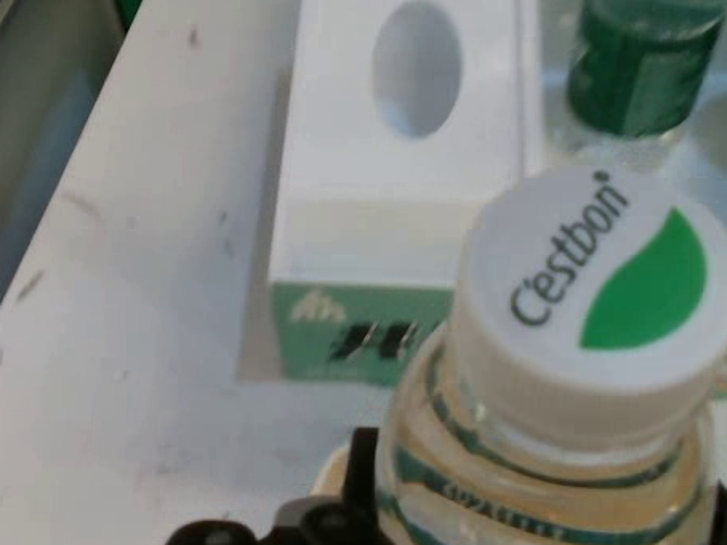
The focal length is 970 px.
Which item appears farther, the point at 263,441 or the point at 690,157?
the point at 690,157

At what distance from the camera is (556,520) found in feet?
0.437

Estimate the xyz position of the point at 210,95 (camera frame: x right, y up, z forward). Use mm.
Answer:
(-84, 98, 535)

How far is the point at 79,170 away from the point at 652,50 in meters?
0.289

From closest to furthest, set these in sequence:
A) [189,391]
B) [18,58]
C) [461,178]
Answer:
[461,178], [189,391], [18,58]

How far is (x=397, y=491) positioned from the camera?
151 mm

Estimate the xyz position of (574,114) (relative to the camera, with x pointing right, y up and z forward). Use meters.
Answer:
(0.099, 0.075, 0.466)

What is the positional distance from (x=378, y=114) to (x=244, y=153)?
4.66 inches

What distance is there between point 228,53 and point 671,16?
25.4 cm

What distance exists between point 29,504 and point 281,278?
0.151 m

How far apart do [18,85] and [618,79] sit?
51.9cm

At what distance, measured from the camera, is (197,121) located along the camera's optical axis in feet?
1.722

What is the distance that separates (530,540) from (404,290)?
231 millimetres

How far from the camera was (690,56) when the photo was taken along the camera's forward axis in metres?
0.414

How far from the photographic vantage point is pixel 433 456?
0.142m

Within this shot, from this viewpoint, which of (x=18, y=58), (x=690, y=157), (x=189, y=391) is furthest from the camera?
(x=18, y=58)

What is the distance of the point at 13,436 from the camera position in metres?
0.422

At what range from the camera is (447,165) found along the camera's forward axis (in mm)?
397

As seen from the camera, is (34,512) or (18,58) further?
(18,58)

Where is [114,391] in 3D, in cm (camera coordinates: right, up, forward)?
(-11.2, -5.4, 43.3)

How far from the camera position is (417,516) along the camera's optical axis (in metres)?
0.148

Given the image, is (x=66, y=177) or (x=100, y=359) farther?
(x=66, y=177)

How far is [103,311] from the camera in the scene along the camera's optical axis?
1.503 ft
